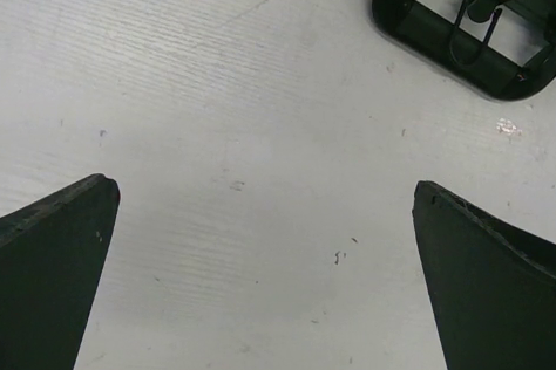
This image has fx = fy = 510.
1. Should the end effector go left or right so it's aligned with the glossy black handle?
right
2. Measured only along the gripper's pointing direction, how far away from the fingertips is the glossy black handle (inches)? Roughly is fine.
about 6 inches
